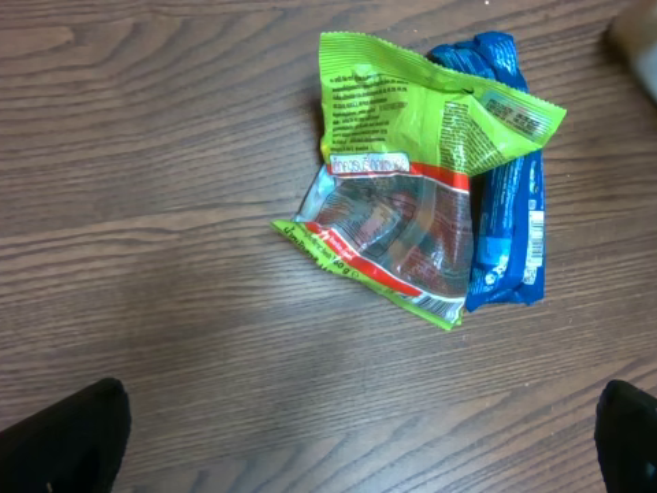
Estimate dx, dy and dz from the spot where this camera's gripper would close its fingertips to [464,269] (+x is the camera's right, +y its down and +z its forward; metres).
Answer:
(0.077, -0.020, 0.168)

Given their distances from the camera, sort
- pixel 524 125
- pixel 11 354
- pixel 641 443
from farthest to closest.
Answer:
pixel 11 354 > pixel 524 125 > pixel 641 443

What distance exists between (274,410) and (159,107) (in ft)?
0.672

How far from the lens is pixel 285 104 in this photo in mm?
295

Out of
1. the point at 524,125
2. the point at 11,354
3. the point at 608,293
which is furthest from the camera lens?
the point at 608,293

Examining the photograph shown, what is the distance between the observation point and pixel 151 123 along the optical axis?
0.934ft

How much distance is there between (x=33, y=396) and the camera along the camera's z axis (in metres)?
0.271

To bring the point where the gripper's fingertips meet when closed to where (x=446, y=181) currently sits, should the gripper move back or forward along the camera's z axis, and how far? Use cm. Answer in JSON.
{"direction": "forward", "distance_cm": 15.2}

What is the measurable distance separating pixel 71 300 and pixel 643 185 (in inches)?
16.02

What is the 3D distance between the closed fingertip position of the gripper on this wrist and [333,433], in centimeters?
21.5

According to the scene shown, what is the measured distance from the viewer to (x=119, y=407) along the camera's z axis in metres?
0.095

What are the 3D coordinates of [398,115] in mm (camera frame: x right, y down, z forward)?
(40, -74, 249)

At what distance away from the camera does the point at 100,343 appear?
0.908 feet

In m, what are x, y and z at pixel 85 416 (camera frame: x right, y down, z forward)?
(-0.044, 0.031, 0.083)

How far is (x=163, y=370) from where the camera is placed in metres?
0.280

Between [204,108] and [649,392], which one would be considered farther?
[649,392]

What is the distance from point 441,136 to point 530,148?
0.171ft

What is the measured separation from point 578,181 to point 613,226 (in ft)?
0.146

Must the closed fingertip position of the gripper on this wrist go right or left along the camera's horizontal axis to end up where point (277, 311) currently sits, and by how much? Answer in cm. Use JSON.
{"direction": "left", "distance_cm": 3.8}

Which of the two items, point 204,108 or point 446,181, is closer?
point 446,181

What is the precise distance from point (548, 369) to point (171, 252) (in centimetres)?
27.1

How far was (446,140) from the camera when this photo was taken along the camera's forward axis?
0.242 metres

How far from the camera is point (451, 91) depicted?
24.1 cm

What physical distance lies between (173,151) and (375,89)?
5.22 inches

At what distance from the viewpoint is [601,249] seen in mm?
318

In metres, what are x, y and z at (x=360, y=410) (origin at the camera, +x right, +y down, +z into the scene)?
(0.022, 0.108, 0.293)
